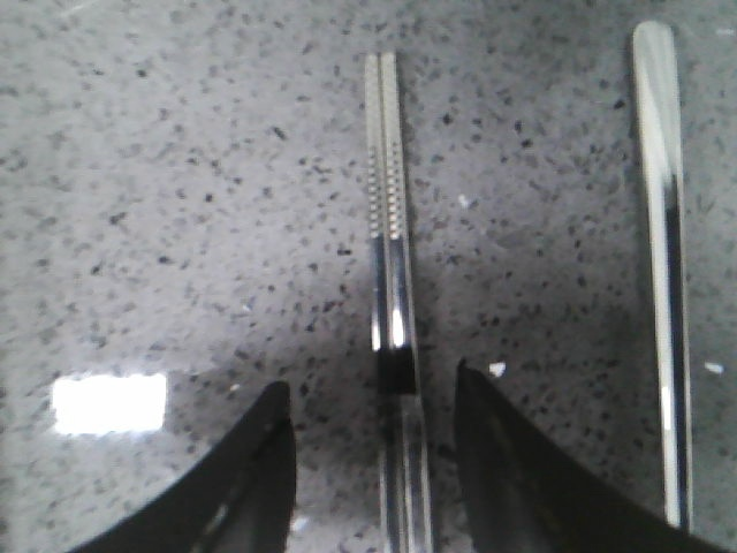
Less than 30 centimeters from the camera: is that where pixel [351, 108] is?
yes

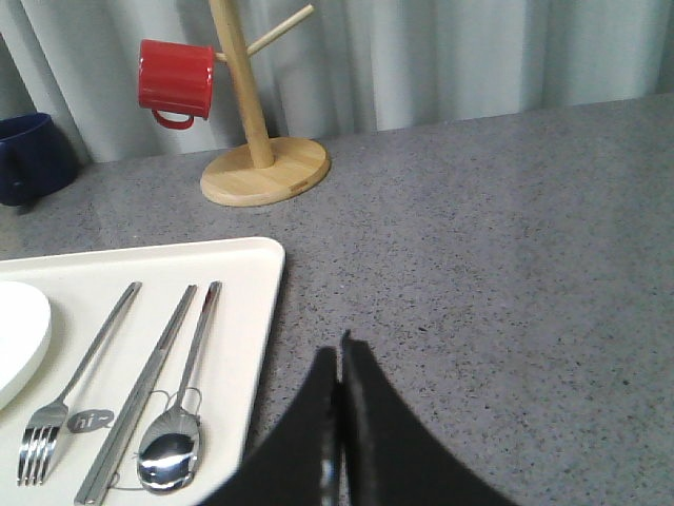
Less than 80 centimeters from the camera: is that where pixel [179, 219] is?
yes

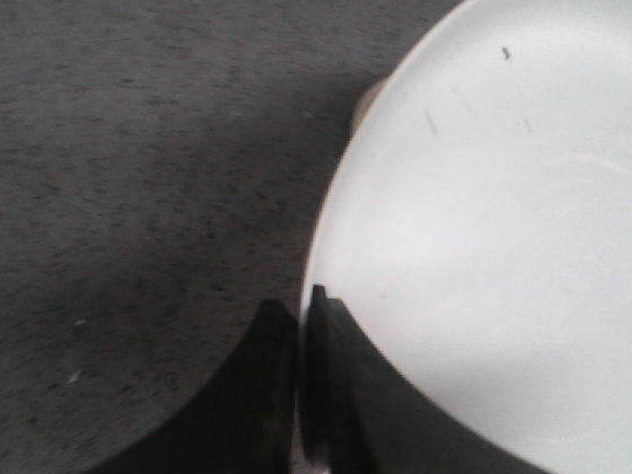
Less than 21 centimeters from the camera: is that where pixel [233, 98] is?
no

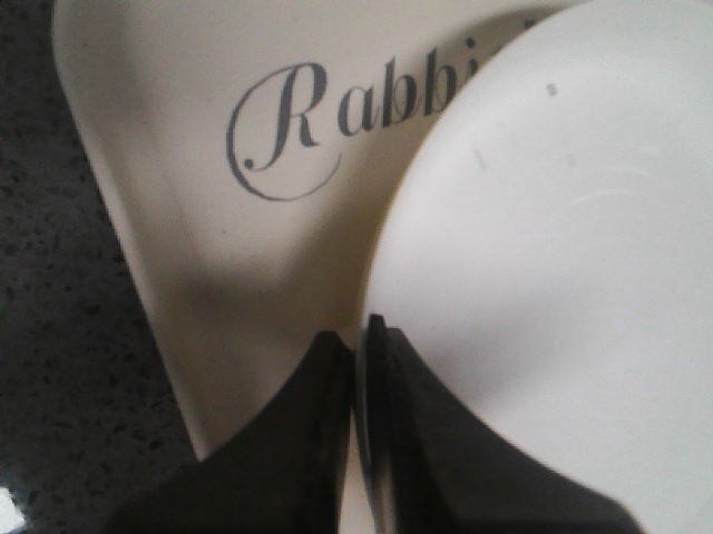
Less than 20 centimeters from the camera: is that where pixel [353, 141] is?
yes

